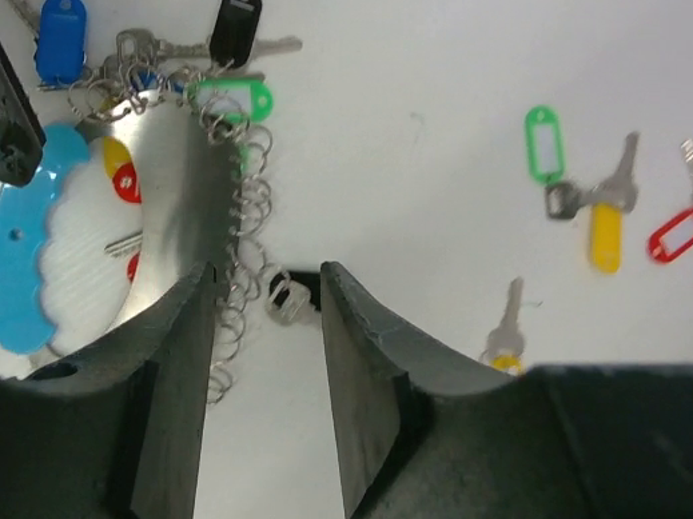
Query: Would the red tag near x=124, y=180 have to shift right in the image to move horizontally toward the black-tagged key near x=235, y=31?
[a] no
[b] yes
Result: [b] yes
Query: To grab the red tag near x=124, y=180 from the side while staying clear of the black-tagged key near x=235, y=31, approach from its right or left side, camera's view?
[a] right
[b] left
Result: [b] left
